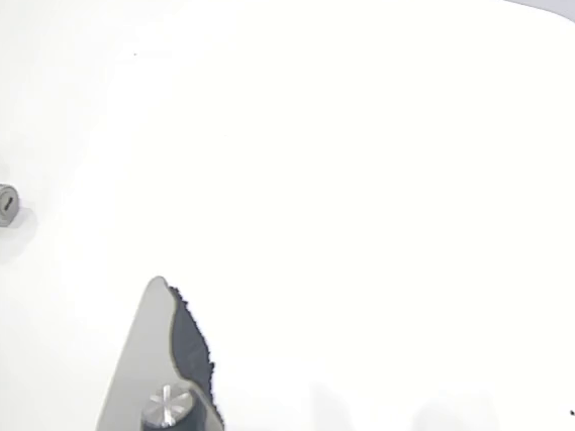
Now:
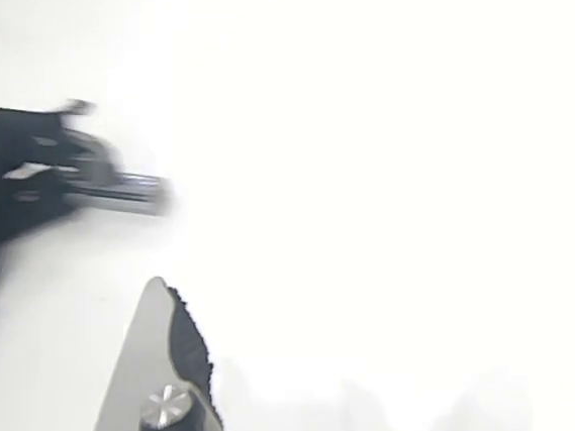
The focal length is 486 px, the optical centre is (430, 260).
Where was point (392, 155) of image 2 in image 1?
[274, 165]
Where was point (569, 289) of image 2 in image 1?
[449, 299]
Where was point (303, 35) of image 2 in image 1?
[188, 41]
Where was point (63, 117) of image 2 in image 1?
out of view
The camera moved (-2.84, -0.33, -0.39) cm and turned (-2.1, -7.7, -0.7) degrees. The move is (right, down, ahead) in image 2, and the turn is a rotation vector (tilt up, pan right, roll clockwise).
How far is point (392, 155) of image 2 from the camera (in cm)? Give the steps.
Match in image 1: (274, 165)
Lens distortion: small
Corrected for the turn = (274, 165) rotated by (2.1, 7.7, 0.7) degrees = (344, 148)
Shift in x = 344 − 392 = -48 px
Pixels from centre = 344 − 430 = -86 px
Depth = (focal length × move right − pixels from centre × move ahead) / shift = (486 × (-2.84) − (-86) × (-0.39)) / (-48) = (-1380.24 − 33.54) / (-48) = -1413.78 / (-48) = 29.5 cm
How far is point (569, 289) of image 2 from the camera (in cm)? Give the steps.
Match in image 1: (449, 299)
Lens distortion: small
Corrected for the turn = (449, 299) rotated by (2.1, 7.7, 0.7) degrees = (515, 282)
Shift in x = 515 − 569 = -54 px
Pixels from centre = 515 − 430 = 85 px
Depth = (focal length × move right − pixels from centre × move ahead) / shift = (486 × (-2.84) − 85 × (-0.39)) / (-54) = (-1380.24 − (-33.15)) / (-54) = -1347.09 / (-54) = 24.9 cm
